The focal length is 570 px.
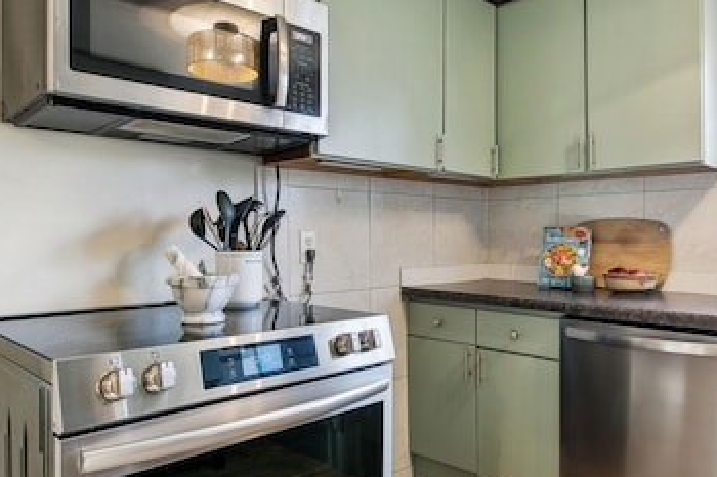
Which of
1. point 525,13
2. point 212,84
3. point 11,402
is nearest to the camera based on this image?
point 11,402

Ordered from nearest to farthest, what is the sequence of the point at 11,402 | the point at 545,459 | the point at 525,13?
the point at 11,402, the point at 545,459, the point at 525,13

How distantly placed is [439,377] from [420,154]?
0.94 metres

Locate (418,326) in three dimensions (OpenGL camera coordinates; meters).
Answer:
(0.28, -0.39, -2.50)

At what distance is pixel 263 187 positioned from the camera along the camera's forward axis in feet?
6.97

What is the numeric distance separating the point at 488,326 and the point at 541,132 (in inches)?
34.2

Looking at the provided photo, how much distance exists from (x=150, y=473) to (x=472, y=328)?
1.43 meters

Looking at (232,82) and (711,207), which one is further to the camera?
(711,207)

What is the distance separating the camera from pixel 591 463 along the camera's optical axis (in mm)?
1876

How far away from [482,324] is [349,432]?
938 mm

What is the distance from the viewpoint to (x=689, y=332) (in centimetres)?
165

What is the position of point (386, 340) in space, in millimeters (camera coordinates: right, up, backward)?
(83, -279, -1553)

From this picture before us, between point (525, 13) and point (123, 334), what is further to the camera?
point (525, 13)

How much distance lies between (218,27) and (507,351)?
1.49 meters

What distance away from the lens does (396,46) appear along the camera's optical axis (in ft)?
7.05

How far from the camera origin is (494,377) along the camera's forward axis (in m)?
2.19

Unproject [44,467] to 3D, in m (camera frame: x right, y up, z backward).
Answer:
(-0.55, -0.41, -1.08)

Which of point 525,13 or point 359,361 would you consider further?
point 525,13

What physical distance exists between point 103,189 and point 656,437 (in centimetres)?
185

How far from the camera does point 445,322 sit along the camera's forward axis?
237 centimetres

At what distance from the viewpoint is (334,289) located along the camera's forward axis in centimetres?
231

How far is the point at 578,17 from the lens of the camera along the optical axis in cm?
226

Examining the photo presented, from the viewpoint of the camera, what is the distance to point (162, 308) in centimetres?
182
